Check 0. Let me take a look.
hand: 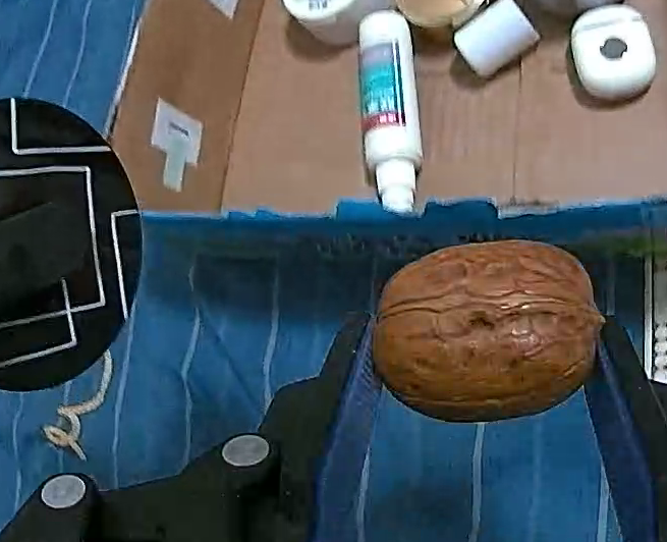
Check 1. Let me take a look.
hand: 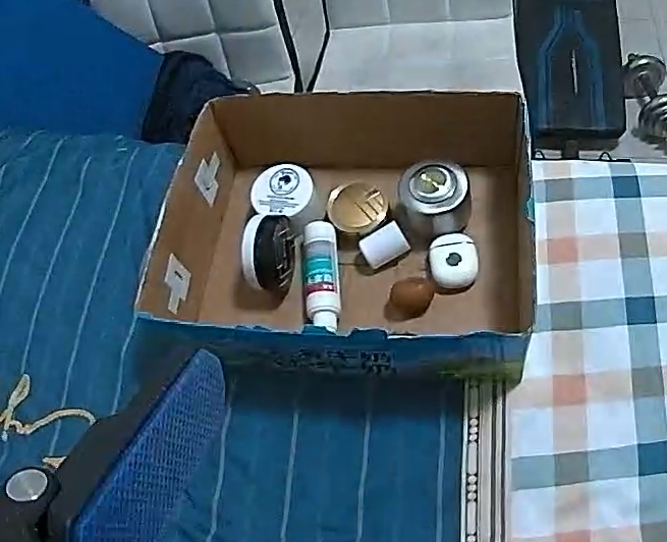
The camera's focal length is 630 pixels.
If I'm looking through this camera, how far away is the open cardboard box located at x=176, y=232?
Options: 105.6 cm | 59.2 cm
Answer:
59.2 cm
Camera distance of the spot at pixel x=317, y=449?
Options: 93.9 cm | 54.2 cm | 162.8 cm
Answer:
54.2 cm
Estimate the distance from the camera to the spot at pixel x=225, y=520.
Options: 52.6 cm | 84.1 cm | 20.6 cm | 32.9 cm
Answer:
52.6 cm
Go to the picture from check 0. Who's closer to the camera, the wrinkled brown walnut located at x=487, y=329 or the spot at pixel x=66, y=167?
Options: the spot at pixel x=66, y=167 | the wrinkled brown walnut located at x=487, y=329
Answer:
the wrinkled brown walnut located at x=487, y=329
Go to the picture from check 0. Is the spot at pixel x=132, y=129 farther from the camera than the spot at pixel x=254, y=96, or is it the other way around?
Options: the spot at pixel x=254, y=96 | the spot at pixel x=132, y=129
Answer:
the spot at pixel x=254, y=96
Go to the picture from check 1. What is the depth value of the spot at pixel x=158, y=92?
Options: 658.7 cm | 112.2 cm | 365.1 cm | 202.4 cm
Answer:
112.2 cm
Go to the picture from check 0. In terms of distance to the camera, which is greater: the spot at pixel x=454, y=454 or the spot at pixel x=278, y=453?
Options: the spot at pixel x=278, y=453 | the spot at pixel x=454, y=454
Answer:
the spot at pixel x=454, y=454
